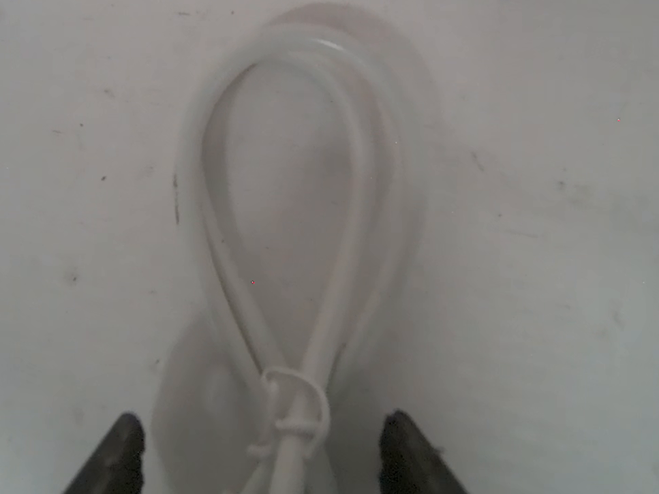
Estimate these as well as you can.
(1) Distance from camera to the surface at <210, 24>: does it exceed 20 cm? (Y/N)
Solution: N
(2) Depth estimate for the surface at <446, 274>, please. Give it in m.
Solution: That's 0.107 m.
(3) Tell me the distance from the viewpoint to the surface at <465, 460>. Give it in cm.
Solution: That's 10.6 cm.
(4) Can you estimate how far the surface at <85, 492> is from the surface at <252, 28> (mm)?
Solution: Close to 95 mm.
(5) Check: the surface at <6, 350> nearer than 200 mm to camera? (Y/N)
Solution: Y
